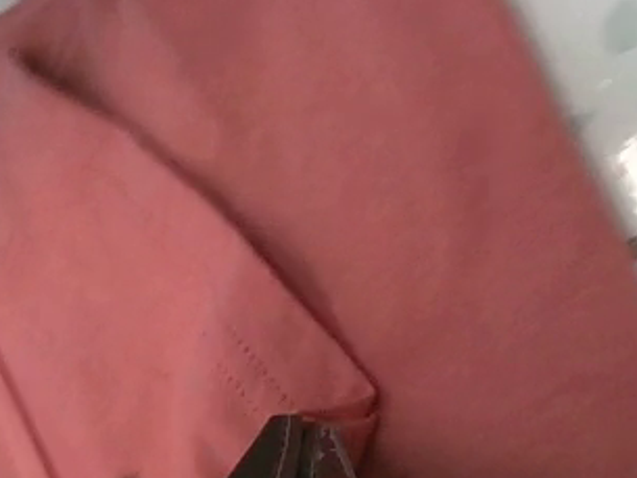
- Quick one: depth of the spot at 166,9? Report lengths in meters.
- 0.211 meters
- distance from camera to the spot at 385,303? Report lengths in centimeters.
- 16.4 centimeters
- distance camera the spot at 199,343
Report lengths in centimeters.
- 18.8 centimeters
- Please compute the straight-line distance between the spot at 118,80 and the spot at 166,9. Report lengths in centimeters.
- 2.4 centimeters
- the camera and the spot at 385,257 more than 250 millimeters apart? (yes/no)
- no
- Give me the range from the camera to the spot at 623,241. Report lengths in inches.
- 5.5 inches
